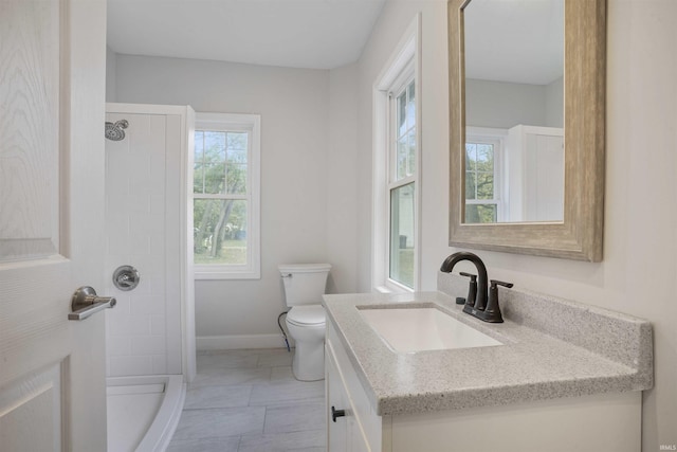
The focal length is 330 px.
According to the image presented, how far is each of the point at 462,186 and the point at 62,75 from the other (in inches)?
47.0

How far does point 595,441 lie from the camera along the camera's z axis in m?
0.61

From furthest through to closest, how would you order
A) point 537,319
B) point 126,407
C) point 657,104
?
point 126,407
point 537,319
point 657,104

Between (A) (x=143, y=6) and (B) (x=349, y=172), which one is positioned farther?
(B) (x=349, y=172)

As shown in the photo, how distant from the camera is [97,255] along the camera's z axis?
888 millimetres

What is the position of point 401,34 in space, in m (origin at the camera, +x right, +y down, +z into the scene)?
(0.35, -1.07, 1.85)

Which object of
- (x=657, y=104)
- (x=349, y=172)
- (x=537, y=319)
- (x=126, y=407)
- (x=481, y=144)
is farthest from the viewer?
(x=349, y=172)

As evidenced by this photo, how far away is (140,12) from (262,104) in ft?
3.46

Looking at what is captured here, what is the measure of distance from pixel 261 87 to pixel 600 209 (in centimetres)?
286

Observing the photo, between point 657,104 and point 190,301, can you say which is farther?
point 190,301

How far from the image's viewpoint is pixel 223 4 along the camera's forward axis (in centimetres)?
218

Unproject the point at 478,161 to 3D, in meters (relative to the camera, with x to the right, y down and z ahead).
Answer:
(0.49, -0.22, 1.15)

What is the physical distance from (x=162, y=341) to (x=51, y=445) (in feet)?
5.52

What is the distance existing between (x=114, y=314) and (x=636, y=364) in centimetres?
260

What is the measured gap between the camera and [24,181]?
65cm

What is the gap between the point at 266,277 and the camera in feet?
9.84

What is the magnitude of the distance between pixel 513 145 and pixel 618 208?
0.38 meters

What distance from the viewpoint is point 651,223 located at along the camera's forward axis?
24.8 inches

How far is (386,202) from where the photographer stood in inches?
92.2

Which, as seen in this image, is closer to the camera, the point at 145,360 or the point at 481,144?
the point at 481,144

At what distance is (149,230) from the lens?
2.21 meters

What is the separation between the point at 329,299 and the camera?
117 centimetres

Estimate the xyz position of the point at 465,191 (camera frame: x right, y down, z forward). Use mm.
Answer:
(468, -128, 1214)
